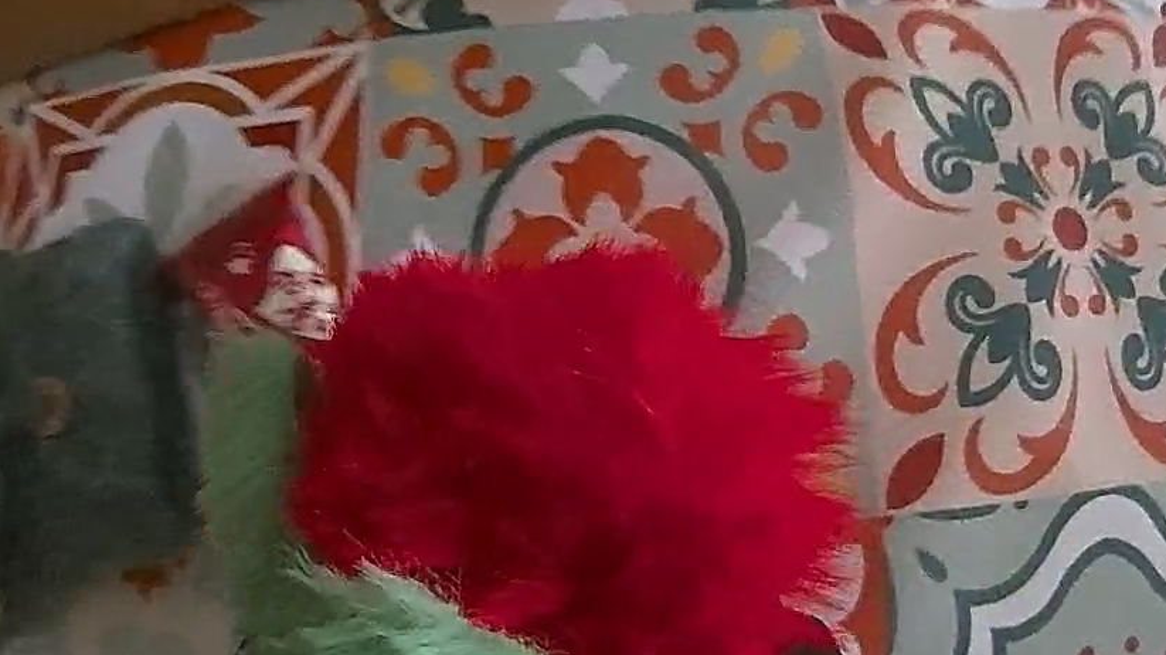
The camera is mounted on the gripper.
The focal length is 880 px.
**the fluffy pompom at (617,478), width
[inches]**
About 2.1 in.

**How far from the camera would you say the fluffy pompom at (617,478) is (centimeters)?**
Maybe 7.4 cm.

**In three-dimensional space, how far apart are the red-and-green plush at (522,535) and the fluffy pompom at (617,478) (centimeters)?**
Around 1.0 cm, point to point.

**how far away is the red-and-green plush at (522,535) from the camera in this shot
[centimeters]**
It's roughly 7.5 cm from the lens.

